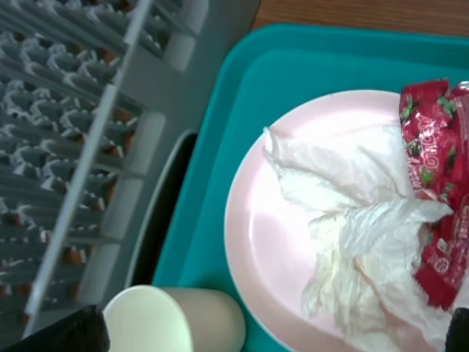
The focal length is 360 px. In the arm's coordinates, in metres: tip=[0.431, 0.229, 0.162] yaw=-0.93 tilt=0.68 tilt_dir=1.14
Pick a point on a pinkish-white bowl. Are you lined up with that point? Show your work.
Pinkish-white bowl: pixel (267, 237)
Spot straight below the gripper: (358, 282)
Offset right in the image ≈ -0.069 m
Offset up in the image ≈ 0.030 m
Image right, in the arm's axes = (cos(yaw), sin(yaw)) = (cos(-0.93), sin(-0.93)) = (0.598, -0.802)
Image up, in the arm's axes = (-sin(yaw), cos(yaw)) = (0.802, 0.598)
Move = offset right × image right + offset up × image up = -0.069 × (0.598, -0.802) + 0.030 × (0.802, 0.598) = (-0.017, 0.073) m
New position = tip + move = (0.431, 0.229) + (-0.017, 0.073) = (0.414, 0.302) m
Distance to move = √((-0.017)² + 0.073²) = 0.075 m
Lined up (within 0.02 m)? 0.075 ≥ 0.02, so no
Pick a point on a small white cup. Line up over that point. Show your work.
Small white cup: pixel (176, 328)
Spot straight below the gripper: (358, 282)
Offset right in the image ≈ -0.093 m
Offset up in the image ≈ -0.024 m
Image right, in the arm's axes = (cos(yaw), sin(yaw)) = (cos(-0.93), sin(-0.93)) = (0.598, -0.802)
Image up, in the arm's axes = (-sin(yaw), cos(yaw)) = (0.802, 0.598)
Move = offset right × image right + offset up × image up = -0.093 × (0.598, -0.802) + (-0.024) × (0.802, 0.598) = (-0.075, 0.060) m
New position = tip + move = (0.431, 0.229) + (-0.075, 0.060) = (0.356, 0.289) m
Distance to move = √((-0.075)² + 0.060²) = 0.096 m
Lined up to begin with (within 0.02 m)? 0.096 ≥ 0.02, so no
